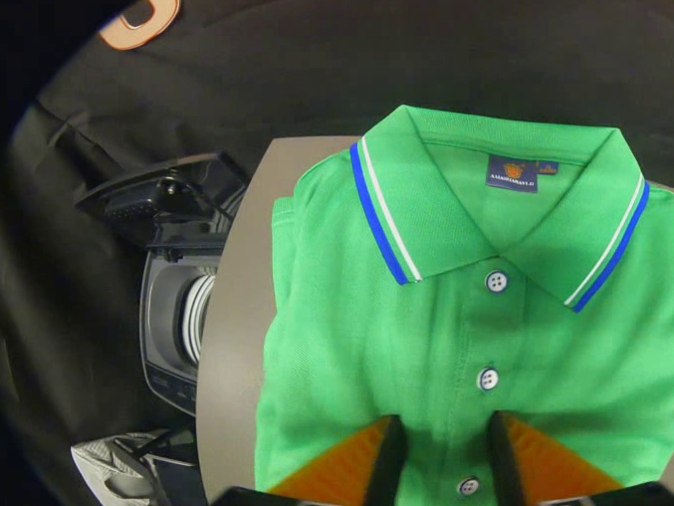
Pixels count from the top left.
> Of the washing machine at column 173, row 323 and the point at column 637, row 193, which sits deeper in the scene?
washing machine at column 173, row 323
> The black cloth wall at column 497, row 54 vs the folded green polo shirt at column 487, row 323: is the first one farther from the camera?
Yes
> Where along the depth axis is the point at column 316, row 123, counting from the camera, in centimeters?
70.9
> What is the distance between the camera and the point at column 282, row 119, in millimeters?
715
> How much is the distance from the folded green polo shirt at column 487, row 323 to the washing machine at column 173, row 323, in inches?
20.1
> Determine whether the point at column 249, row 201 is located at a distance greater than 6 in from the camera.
Yes
